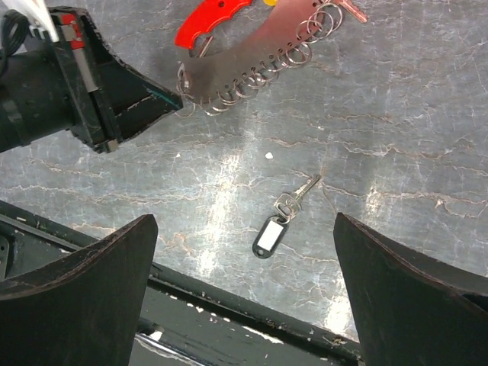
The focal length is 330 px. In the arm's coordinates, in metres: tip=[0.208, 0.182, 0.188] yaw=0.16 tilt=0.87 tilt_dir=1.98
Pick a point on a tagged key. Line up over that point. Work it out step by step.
Tagged key: pixel (269, 235)
Spot straight below the gripper: (297, 192)
Offset right in the picture ≈ -0.027 m
Offset up in the picture ≈ -0.043 m
Picture right, in the arm's axes = (cos(yaw), sin(yaw)) = (cos(0.16), sin(0.16)) = (0.987, 0.159)
Picture up, in the arm's axes = (-sin(yaw), cos(yaw)) = (-0.159, 0.987)
Move = offset right · picture right + offset up · picture up = -0.027 · (0.987, 0.159) + (-0.043) · (-0.159, 0.987) = (-0.020, -0.047) m
Target = tip + move = (0.208, 0.182) + (-0.020, -0.047) = (0.188, 0.135) m
Length of the move = √((-0.020)² + (-0.047)²) = 0.051 m
Already lined up (within 0.02 m)? 0.051 ≥ 0.02, so no
